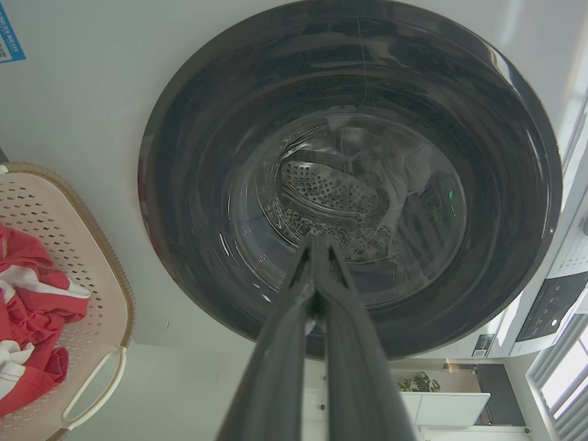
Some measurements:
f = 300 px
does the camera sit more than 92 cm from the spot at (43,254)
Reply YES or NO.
NO

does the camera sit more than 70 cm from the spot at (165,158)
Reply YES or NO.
NO

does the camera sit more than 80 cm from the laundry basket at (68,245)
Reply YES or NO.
NO

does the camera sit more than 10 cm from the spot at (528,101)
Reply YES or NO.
YES

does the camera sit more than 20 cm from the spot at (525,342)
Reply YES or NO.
YES

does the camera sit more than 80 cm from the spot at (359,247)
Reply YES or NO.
NO

